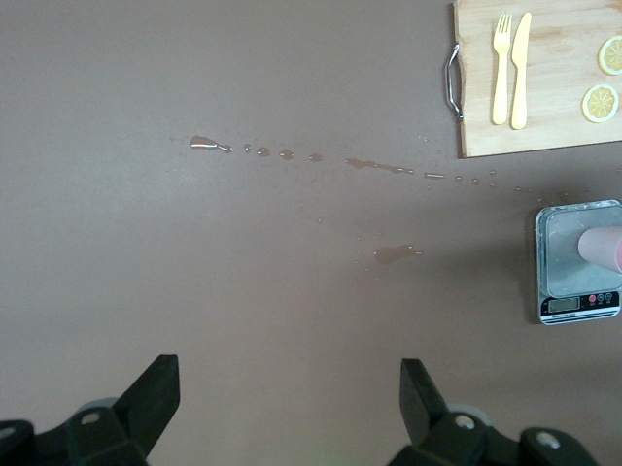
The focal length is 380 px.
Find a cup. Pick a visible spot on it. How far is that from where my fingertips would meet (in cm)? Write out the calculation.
Where the fingertips would meet: pixel (290, 379), depth ≈ 16.4 cm
Cup: pixel (599, 243), depth ≈ 55.9 cm
Ahead = object depth - fingertip depth = 55.9 - 16.4 = 39.5 cm
Right of the fingertips ≈ 43.8 cm
Down from the fingertips ≈ -5.3 cm
Distance = √(ahead² + right² + down²) = √(39.5² + 43.8² + (-5.3)²) = 59.2 cm
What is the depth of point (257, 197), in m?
0.606
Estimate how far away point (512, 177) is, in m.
0.624
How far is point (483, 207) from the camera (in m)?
0.628
